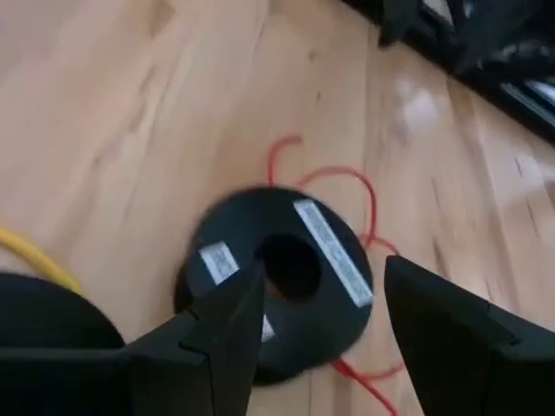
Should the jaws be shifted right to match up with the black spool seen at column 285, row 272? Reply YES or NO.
NO
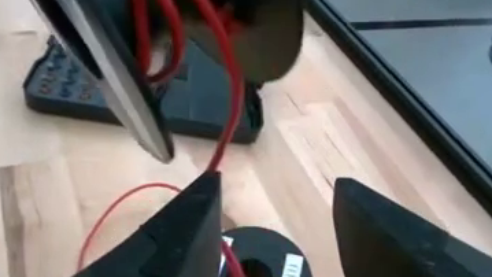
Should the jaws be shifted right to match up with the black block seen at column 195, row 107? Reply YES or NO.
NO
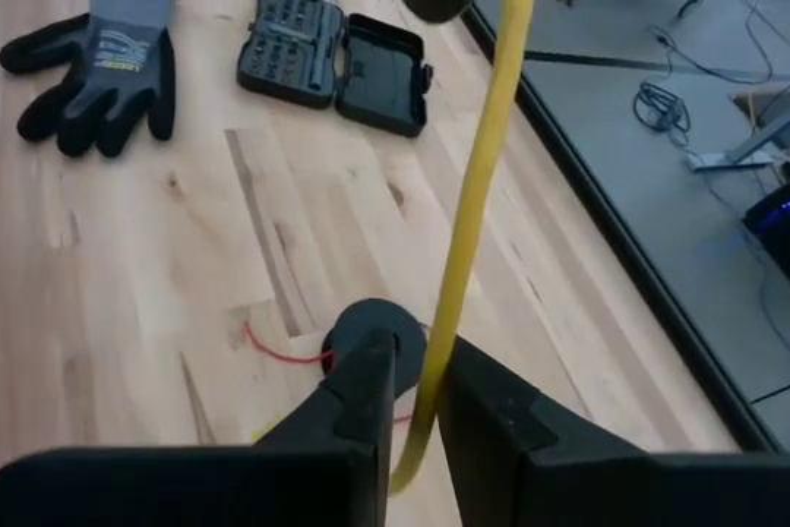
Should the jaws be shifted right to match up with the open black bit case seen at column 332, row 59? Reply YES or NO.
NO
